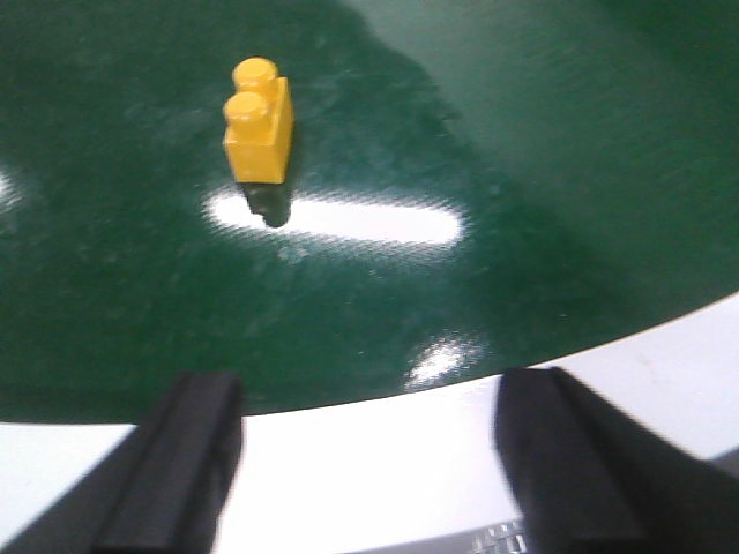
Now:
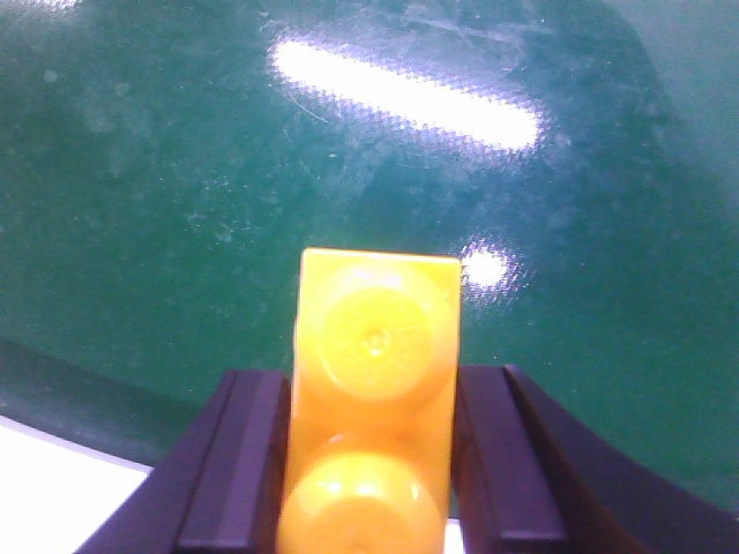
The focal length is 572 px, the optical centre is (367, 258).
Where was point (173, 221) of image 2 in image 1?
[57, 247]
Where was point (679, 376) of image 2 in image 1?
[499, 276]
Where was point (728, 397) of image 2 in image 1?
[541, 283]
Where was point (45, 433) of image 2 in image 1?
out of view
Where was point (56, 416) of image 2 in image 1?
out of view
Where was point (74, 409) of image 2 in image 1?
out of view
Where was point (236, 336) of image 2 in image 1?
[119, 323]
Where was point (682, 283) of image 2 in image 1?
[489, 210]
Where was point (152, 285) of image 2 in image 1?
[42, 299]
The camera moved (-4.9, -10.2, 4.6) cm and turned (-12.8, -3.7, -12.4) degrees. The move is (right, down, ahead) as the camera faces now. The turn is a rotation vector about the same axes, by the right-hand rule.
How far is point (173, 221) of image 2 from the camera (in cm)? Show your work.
Same point in image 1: (57, 247)
Lens distortion: small
With the camera's turn undone = (57, 247) rotated by (12.8, 3.7, 12.4) degrees = (115, 56)
Parallax in y = 56 - 221 = -165 px
Pixels from centre = 56 - 258 = -202 px
Depth = (focal length · move down - pixels from centre · move ahead) / parallax = (572 · (-10.2) - (-202) · 4.6) / (-165) = (-5834.4 - (-929.2)) / (-165) = -4905.2 / (-165) = 29.7 cm
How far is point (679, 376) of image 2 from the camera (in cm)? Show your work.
Same point in image 1: (499, 276)
Lens distortion: small
With the camera's turn undone = (499, 276) rotated by (12.8, 3.7, 12.4) degrees = (547, 180)
Parallax in y = 180 - 376 = -196 px
Pixels from centre = 180 - 258 = -78 px
Depth = (focal length · move down - pixels from centre · move ahead) / parallax = (572 · (-10.2) - (-78) · 4.6) / (-196) = (-5834.4 - (-358.8)) / (-196) = -5475.6 / (-196) = 27.9 cm
